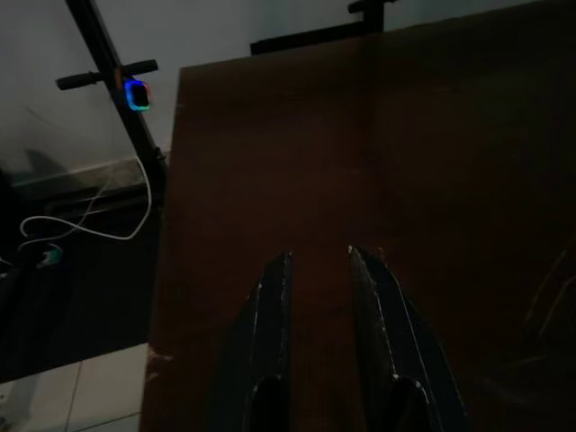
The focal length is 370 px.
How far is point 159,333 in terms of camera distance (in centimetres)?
21.5

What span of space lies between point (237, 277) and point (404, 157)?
18.2 cm

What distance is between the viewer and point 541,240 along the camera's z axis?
0.236 m

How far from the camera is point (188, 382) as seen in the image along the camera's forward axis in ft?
0.623

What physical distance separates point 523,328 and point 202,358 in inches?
6.77

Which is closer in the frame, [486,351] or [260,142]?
[486,351]

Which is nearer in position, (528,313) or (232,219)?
(528,313)

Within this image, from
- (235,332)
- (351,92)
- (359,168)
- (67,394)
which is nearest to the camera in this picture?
(235,332)

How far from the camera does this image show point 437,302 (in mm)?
212

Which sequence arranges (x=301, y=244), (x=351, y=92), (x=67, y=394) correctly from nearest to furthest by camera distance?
(x=301, y=244) < (x=351, y=92) < (x=67, y=394)

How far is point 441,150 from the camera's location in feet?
1.071

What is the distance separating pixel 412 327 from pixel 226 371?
0.039 meters

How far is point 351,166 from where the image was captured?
1.059 ft

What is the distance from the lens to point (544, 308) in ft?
0.662

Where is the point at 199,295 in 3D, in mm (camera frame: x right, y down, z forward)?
(-60, 51, 233)

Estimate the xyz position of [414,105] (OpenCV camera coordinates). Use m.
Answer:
(0.129, -0.118, 0.396)

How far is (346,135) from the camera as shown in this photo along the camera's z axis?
0.365m

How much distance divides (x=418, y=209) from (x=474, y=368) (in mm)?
121

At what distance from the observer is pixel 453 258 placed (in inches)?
9.24

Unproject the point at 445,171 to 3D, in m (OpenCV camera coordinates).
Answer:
(0.125, -0.036, 0.303)

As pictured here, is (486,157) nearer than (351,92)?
Yes

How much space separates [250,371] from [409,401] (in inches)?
1.17

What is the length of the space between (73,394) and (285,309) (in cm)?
101.7
